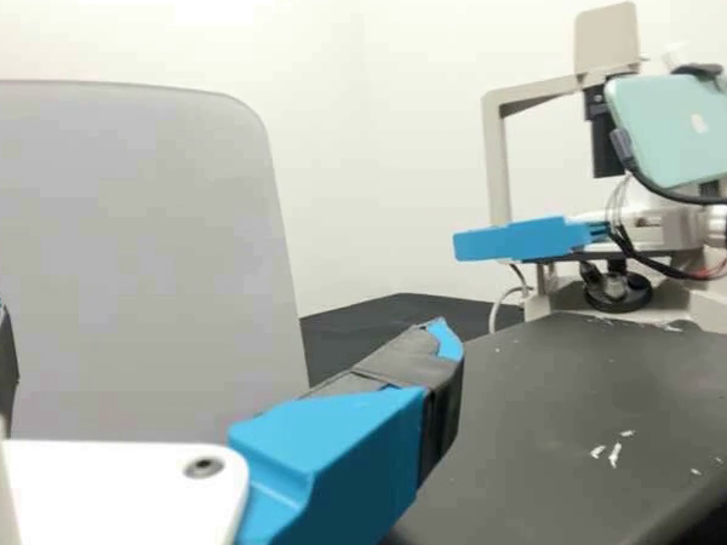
Depth estimate for the spot at (396, 290), please. Answer in a sentence.
The camera sees the spot at (396, 290) at a depth of 1.247 meters.

How distant is the spot at (439, 22) from the spot at (326, 296)? Answer in a sentence.
The vector from the spot at (326, 296) to the spot at (439, 22) has a length of 0.581 meters.

Is the spot at (87, 434) or is the spot at (316, 244) the farther one from the camera? Answer in a sentence.
Between the spot at (87, 434) and the spot at (316, 244), the greater distance from the camera belongs to the spot at (316, 244).

How far is the spot at (439, 22) from me, looking through this camera? Answer in a sentence.
Measured from the camera, the spot at (439, 22) is 1.036 meters away.

